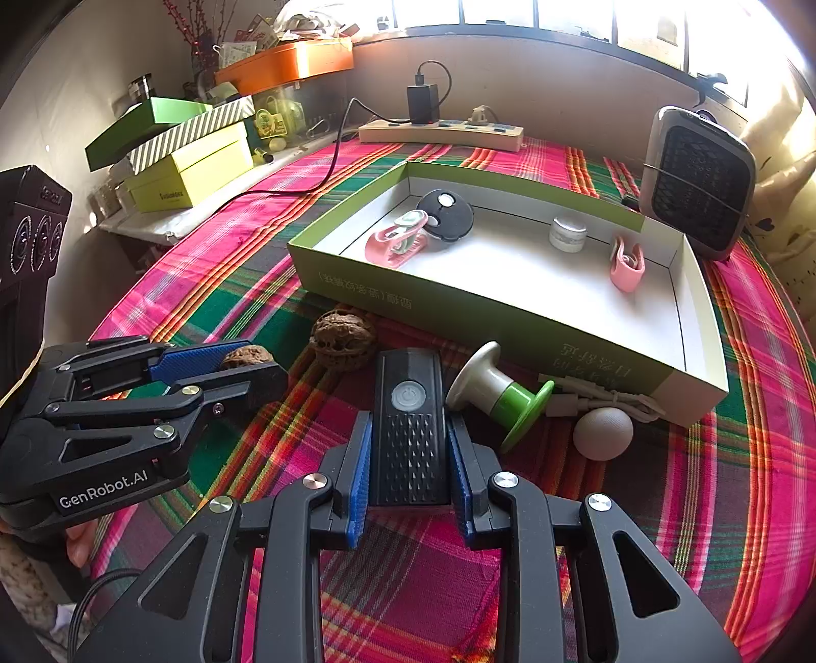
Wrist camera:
The arm must reach the power strip, starting from the beige ball; which direction across the image is that, left or right? left
Which way should the camera pan to push the beige ball out of the frame as quickly as possible: left or right? left
